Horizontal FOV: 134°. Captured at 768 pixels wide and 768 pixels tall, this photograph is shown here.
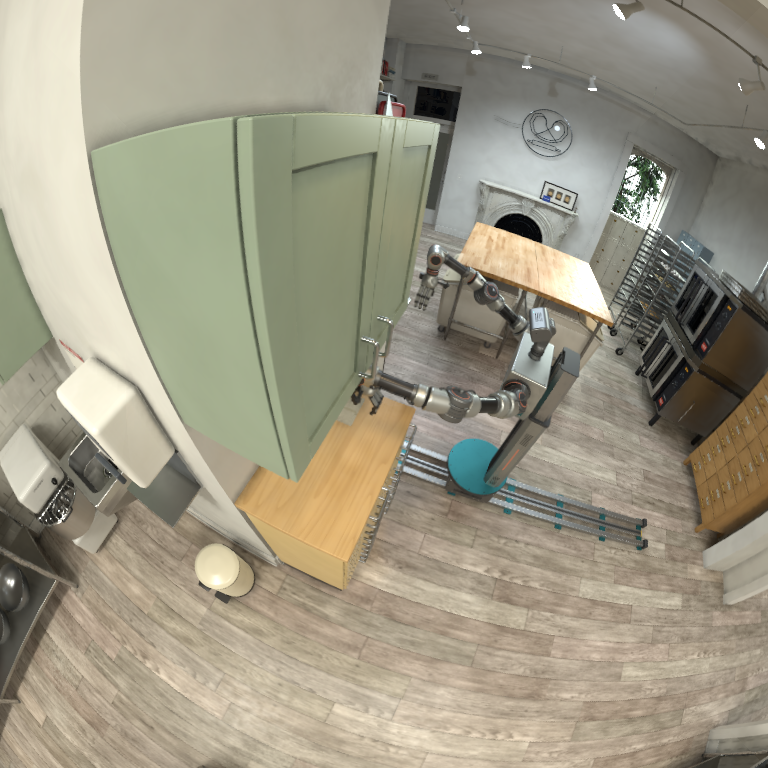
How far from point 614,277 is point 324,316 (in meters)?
6.705

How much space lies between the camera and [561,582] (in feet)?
5.708

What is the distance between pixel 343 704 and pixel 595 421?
315.7cm

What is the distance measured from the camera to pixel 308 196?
12.71 inches

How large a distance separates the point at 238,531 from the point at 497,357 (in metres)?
2.813

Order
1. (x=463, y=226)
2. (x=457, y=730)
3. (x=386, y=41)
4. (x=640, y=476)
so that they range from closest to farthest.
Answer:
(x=457, y=730) < (x=640, y=476) < (x=386, y=41) < (x=463, y=226)

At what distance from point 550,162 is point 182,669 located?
23.499ft

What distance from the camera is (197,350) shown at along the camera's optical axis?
1.398ft

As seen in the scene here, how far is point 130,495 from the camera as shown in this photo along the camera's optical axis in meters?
1.132

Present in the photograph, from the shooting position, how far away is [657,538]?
6.349 ft

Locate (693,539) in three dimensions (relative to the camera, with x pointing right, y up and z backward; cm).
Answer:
(296.4, -148.9, -189.0)

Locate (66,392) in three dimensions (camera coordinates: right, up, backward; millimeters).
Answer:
(-839, -22, -580)

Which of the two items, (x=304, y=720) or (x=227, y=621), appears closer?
(x=304, y=720)

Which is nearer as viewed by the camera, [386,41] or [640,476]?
[640,476]

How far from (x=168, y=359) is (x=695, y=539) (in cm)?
396.7

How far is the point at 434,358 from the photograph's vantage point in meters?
3.136

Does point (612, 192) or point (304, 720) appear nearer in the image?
point (304, 720)

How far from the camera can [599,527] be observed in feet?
6.643

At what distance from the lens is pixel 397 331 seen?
3.360 metres

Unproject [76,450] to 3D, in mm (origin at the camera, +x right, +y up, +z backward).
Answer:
(-1469, -318, -1060)

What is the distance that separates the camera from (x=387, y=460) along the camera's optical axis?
1204mm

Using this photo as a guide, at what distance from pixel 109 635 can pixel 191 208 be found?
245.9 cm

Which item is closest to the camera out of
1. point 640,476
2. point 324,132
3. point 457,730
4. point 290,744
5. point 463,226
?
point 324,132
